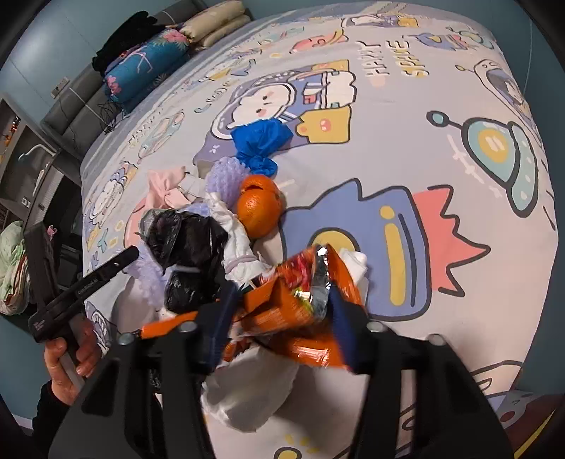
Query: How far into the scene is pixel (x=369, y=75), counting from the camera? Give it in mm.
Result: 257 mm.
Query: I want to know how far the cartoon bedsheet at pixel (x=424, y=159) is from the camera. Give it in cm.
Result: Depth: 17 cm.
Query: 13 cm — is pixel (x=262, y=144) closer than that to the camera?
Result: No.
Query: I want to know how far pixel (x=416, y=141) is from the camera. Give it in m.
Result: 0.18 m or so.
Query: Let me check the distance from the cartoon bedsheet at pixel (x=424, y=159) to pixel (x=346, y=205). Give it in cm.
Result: approx 10 cm
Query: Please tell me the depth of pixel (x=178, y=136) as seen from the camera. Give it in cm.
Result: It's about 41 cm away.
